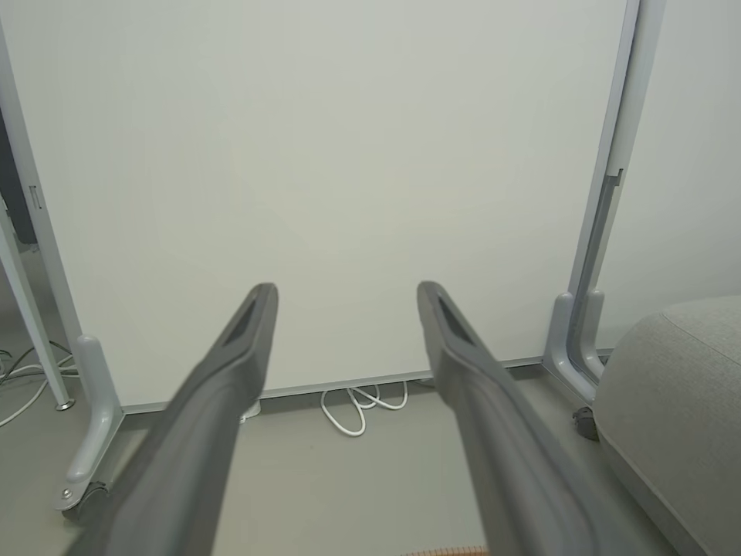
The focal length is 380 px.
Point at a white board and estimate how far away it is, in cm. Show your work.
Position in the image: (333, 149)
Endpoints: (46, 203), (585, 203)
Span in pixels = 585 - 46 = 539 px
Real span ~ 96.5 cm
Depth = focal length * real span / span in pixels = 380 * 96.5 / 539 = 68.0 cm
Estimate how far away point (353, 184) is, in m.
0.66
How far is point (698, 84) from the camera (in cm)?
70.1
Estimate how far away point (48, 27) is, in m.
0.50
